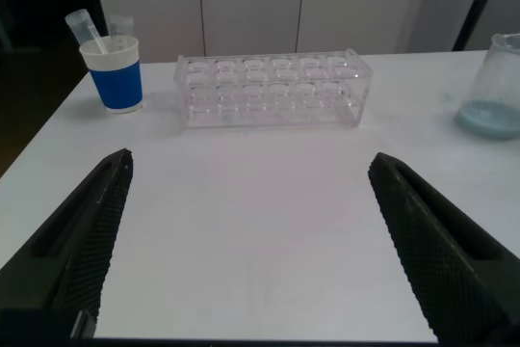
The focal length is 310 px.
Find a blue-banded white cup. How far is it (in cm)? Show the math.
Location: (113, 66)
Endpoints: (92, 77), (140, 73)
Size in the image = √((140 − 92)² + (77 − 73)²) = 48 px
Actual size ≈ 6.3 cm
Distance from the camera = focal length × actual size ÷ size in the image = 310 × 6.3 ÷ 48 = 40.7 cm
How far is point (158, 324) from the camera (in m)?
0.228
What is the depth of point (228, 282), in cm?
25.0
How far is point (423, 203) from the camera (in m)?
0.089
